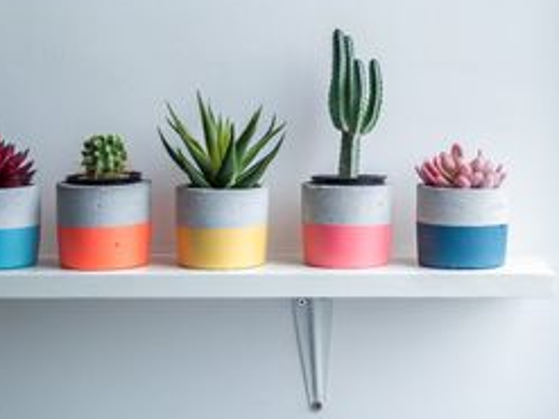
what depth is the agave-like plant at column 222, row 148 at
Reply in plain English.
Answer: Somewhere near 1.42 m.
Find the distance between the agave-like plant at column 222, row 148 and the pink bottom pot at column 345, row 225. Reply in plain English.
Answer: I'd say 0.13 m.
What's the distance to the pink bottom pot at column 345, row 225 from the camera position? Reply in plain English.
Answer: It's 1.40 m away.
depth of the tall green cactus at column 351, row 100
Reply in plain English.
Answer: Its depth is about 1.42 m.
